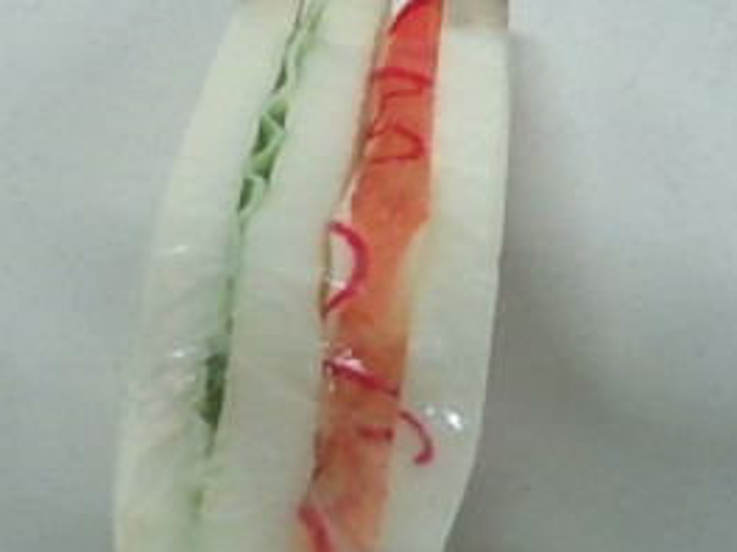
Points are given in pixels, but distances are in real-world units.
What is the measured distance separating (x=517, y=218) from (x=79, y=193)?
3.60 inches

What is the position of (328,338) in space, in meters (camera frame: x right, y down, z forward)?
(-0.006, 0.009, 0.149)

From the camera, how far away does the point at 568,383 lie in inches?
8.88

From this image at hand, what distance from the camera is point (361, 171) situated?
167mm

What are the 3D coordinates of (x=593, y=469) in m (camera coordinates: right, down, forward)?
(0.047, 0.041, 0.229)

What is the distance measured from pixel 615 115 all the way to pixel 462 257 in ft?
0.234

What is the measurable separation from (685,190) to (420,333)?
0.289 feet

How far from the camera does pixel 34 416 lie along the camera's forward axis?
23.8 cm

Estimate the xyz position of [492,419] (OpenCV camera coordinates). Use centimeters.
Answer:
(2.6, 3.0, 22.8)

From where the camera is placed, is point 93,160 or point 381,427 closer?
point 381,427

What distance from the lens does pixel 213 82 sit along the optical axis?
0.180m

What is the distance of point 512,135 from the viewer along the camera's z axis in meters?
0.217

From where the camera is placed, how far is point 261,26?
0.190m

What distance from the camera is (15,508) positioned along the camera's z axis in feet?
0.797

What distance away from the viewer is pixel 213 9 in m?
0.217

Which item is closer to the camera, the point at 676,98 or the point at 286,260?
the point at 286,260

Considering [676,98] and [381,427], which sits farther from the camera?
[676,98]

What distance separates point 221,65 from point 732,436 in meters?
0.129

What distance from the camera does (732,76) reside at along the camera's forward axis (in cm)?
21.1

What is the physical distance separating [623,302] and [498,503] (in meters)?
0.051

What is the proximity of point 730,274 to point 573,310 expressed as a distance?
32 millimetres
